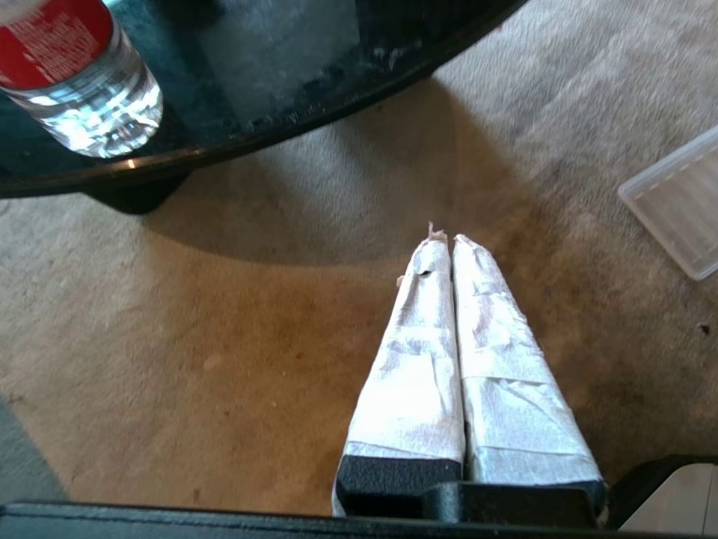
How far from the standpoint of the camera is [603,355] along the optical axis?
0.657m

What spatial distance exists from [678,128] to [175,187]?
846 millimetres

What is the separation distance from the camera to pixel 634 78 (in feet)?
2.691

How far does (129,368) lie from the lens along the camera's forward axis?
0.718 metres

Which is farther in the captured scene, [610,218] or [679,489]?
[610,218]

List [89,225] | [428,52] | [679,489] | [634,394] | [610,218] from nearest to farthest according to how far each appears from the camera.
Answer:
1. [428,52]
2. [679,489]
3. [634,394]
4. [610,218]
5. [89,225]

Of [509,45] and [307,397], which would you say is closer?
[307,397]

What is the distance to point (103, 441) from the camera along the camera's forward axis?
2.244 feet

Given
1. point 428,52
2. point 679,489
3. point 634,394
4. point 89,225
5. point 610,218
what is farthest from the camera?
point 89,225

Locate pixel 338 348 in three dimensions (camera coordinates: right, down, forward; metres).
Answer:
(-0.028, 0.114, 0.698)

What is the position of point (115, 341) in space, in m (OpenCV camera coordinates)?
(-0.352, 0.106, 0.734)

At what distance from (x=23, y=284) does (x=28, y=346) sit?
10.3cm

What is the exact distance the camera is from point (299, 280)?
0.742 m

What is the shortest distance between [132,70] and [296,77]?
93 millimetres

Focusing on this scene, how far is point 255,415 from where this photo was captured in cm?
67.6

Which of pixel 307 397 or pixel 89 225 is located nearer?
pixel 307 397

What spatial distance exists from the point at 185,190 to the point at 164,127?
0.536 meters

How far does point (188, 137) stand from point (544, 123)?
671 mm

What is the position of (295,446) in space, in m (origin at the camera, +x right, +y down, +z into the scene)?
(-0.085, 0.239, 0.655)

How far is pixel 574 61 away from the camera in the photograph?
0.846 m

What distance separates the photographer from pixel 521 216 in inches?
29.33

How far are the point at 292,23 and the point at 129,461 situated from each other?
0.601 meters

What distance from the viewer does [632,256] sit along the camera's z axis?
2.310 feet
